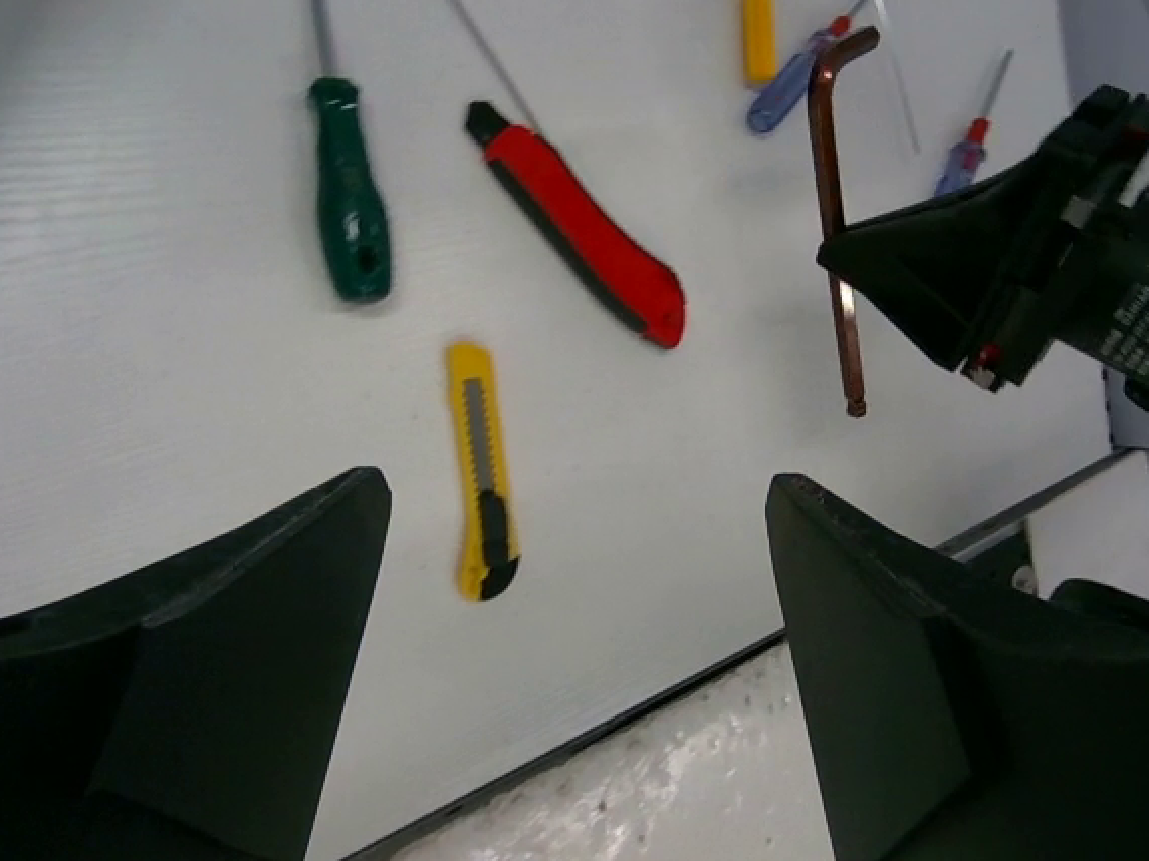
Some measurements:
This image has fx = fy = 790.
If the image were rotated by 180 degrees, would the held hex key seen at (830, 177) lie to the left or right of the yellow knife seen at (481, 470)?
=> left
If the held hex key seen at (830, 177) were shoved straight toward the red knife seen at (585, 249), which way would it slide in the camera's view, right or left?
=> left
